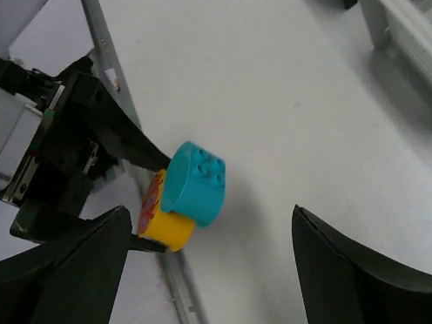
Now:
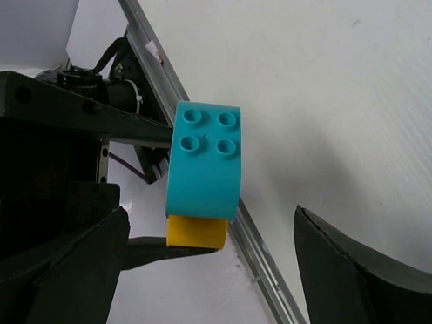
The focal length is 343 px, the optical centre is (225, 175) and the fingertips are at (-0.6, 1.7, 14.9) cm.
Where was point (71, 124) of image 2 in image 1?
[96, 124]
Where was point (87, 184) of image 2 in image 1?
[81, 172]
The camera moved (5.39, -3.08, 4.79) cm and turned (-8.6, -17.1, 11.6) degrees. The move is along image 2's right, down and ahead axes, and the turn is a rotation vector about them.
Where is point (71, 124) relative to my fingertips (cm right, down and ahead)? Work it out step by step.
Match in image 1: (96, 124)
Lens distortion: small
Without the rotation = (96, 124) rotated by (8.6, 17.1, -11.6) degrees = (189, 91)
Shift in x = 189 - 71 = 118 px
Pixels from centre = 189 - 225 = -36 px
Depth = (focal length * move right - pixels from centre * move ahead) / shift = (343 * 5.39 - (-36) * 4.79) / 118 = (1848.77 - (-172.44)) / 118 = 2021.21 / 118 = 17.1 cm
Right of the camera = (x - centre x) * depth / focal length = (71 - 225) * 17.1 / 343 = -7.7 cm
Down from the camera = (y - centre y) * depth / focal length = (124 - 175) * 17.1 / 343 = -2.5 cm
Offset = (right, down, depth) - fingertips = (-7.7, -2.5, 17.1) - (-0.6, 1.7, 14.9) = (-7.1, -4.2, 2.2) cm
Between the fingers? no
